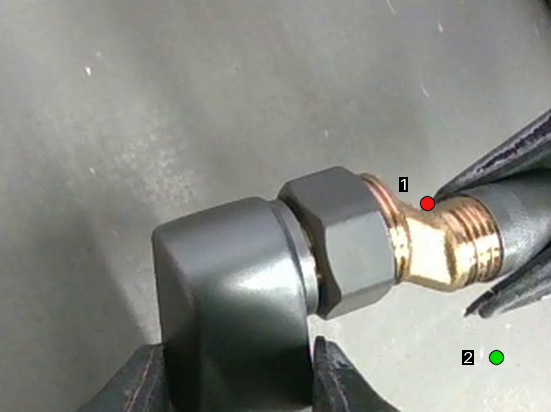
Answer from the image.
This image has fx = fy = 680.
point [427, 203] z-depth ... 25.6 cm.
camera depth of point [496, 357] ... 27.4 cm.
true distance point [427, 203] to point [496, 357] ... 7.3 cm.
